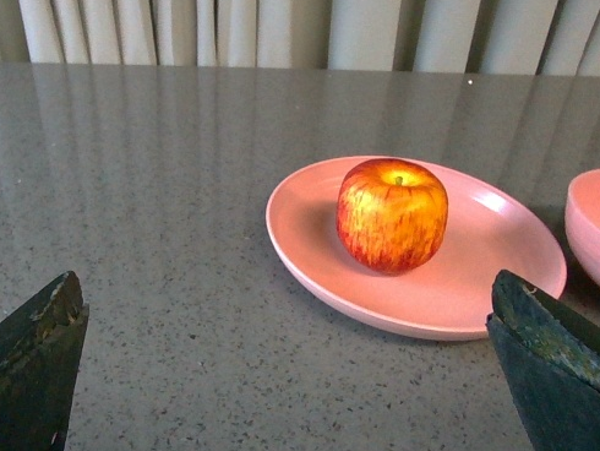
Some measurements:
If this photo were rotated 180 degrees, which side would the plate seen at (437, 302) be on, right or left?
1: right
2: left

2

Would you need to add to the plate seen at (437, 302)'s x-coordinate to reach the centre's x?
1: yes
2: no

2

